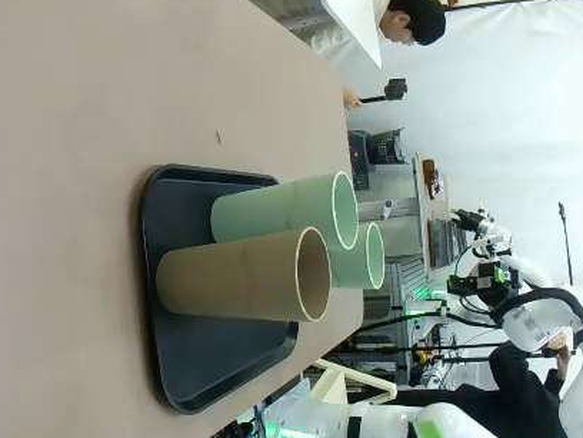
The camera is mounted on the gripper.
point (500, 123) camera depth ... 110.2 inches
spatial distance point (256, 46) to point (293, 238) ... 15.6 inches
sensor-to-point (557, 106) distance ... 104.8 inches
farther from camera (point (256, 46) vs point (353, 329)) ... Point (353, 329)
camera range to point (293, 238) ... 17.4 inches
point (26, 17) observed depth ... 14.1 inches
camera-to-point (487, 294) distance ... 38.0 inches
